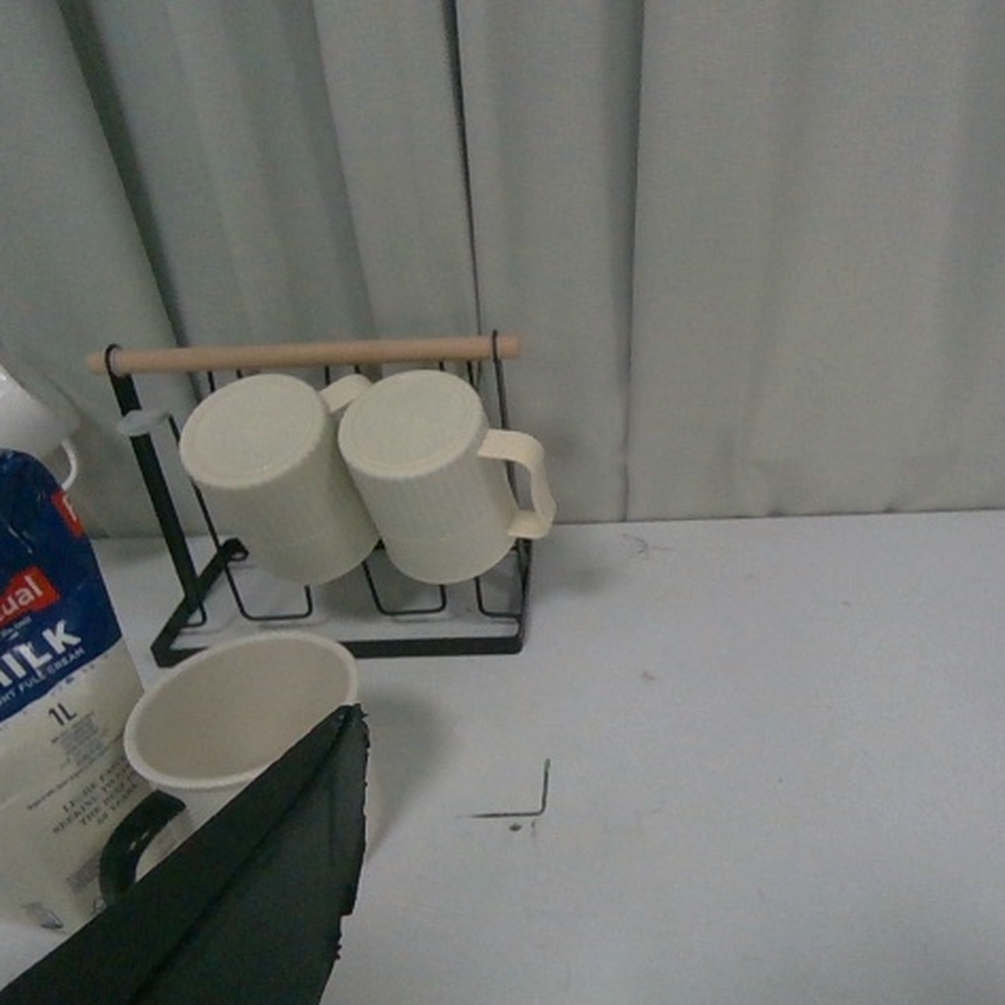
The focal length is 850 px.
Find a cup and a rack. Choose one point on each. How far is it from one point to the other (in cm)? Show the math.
Cup: at (423, 451), depth ~ 41.3 cm
Rack: at (385, 615), depth ~ 53.4 cm
Gap across the image ~ 10.6 cm
Depth gap = 53.4 - 41.3 = 12.1 cm
Distance = sqrt(gap across the image**2 + depth gap**2) = sqrt(10.6**2 + 12.1**2) = 16.1 cm
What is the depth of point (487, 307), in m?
0.517
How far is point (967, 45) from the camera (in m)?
0.450
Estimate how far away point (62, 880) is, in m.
0.329
